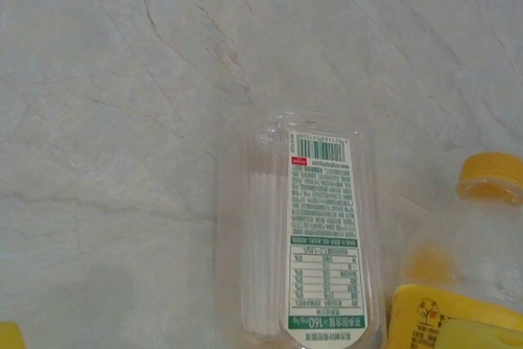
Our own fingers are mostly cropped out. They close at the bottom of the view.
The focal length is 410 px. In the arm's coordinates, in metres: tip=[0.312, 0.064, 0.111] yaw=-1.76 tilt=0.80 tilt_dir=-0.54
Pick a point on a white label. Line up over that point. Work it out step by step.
White label: at (328, 318)
Where the gripper would land: (157, 327)
Error right in the picture ≈ 0.047 m
Error up in the picture ≈ 0.004 m
Picture right, in the arm's axes = (cos(yaw), sin(yaw)) = (cos(-1.76), sin(-1.76)) = (-0.188, -0.982)
Picture up, in the arm's axes = (-sin(yaw), cos(yaw)) = (0.982, -0.188)
Move = error right · picture right + error up · picture up = 0.047 · (-0.188, -0.982) + 0.004 · (0.982, -0.188) = (-0.005, -0.047) m
New position = tip + move = (0.312, 0.064) + (-0.005, -0.047) = (0.307, 0.017) m
Distance to move = √((-0.005)² + (-0.047)²) = 0.047 m
Lined up already (within 0.02 m)? 0.047 ≥ 0.02, so no
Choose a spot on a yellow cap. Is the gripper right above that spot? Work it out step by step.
Yellow cap: at (506, 170)
Where the gripper would land: (157, 327)
Error right in the picture ≈ 0.160 m
Error up in the picture ≈ 0.070 m
Picture right, in the arm's axes = (cos(yaw), sin(yaw)) = (cos(-1.76), sin(-1.76)) = (-0.188, -0.982)
Picture up, in the arm's axes = (-sin(yaw), cos(yaw)) = (0.982, -0.188)
Move = error right · picture right + error up · picture up = 0.160 · (-0.188, -0.982) + 0.070 · (0.982, -0.188) = (0.039, -0.170) m
New position = tip + move = (0.312, 0.064) + (0.039, -0.170) = (0.351, -0.106) m
Distance to move = √(0.039² + (-0.170)²) = 0.174 m
Lined up (within 0.02 m)? 0.174 ≥ 0.02, so no
